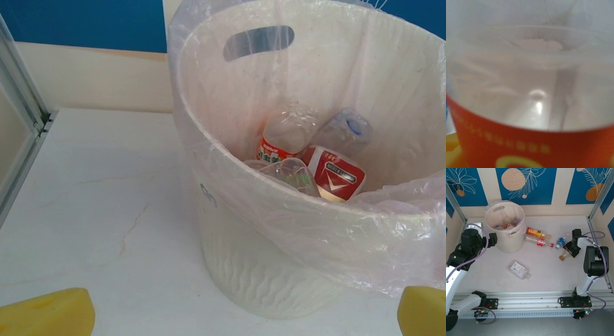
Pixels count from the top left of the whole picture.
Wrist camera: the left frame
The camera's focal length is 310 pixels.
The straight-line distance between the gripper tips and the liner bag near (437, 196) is 0.138 metres.
